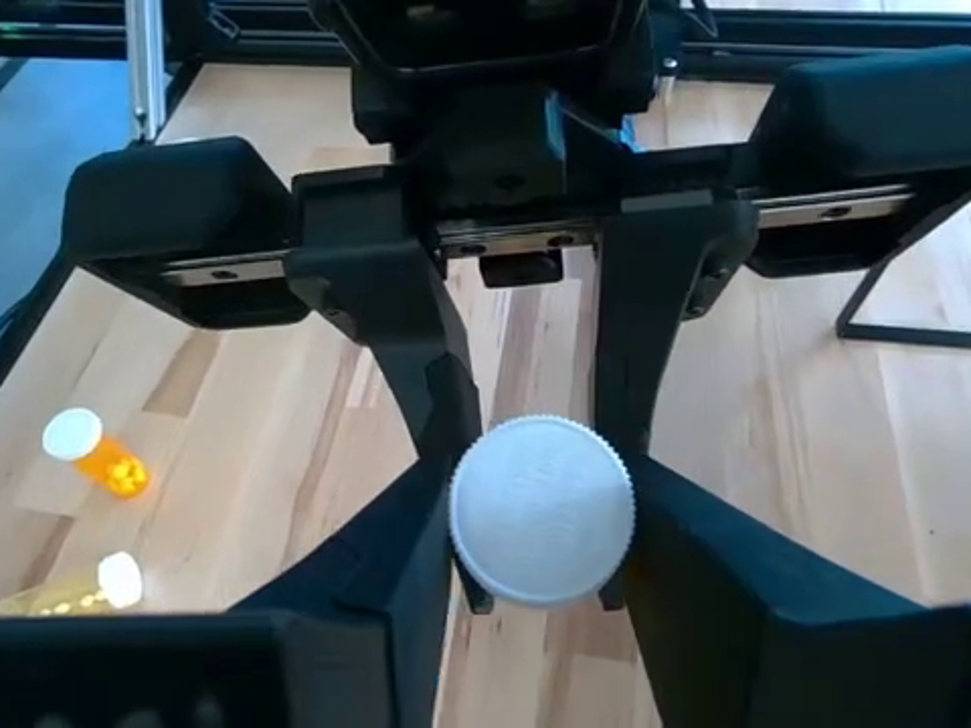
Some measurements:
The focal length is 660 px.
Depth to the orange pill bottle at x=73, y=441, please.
317 millimetres

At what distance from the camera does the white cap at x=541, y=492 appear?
88 millimetres

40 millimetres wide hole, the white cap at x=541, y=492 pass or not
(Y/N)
Y

